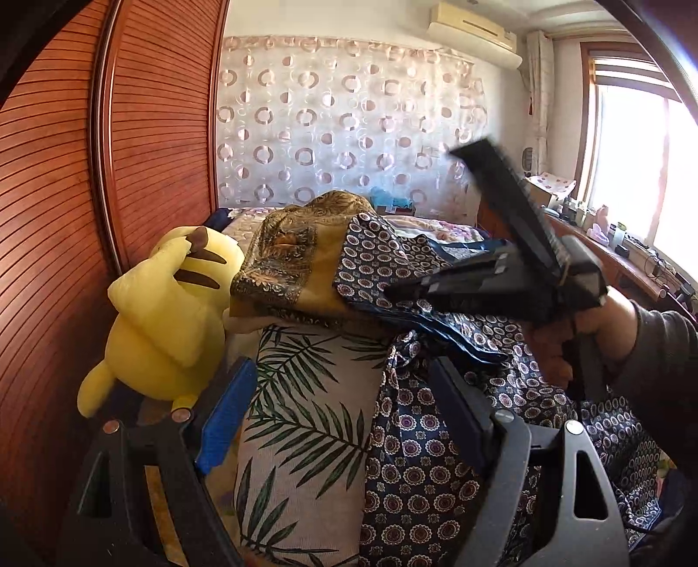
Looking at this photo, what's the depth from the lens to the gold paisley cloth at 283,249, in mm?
323 mm.
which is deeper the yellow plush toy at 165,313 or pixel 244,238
Pixel 244,238.
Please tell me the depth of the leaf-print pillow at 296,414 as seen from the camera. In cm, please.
18.7 cm.
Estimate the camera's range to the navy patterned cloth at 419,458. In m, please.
0.153 m.
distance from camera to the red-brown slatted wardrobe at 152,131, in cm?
48.6 cm.
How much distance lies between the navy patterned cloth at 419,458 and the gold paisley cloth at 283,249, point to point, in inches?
10.5 in.
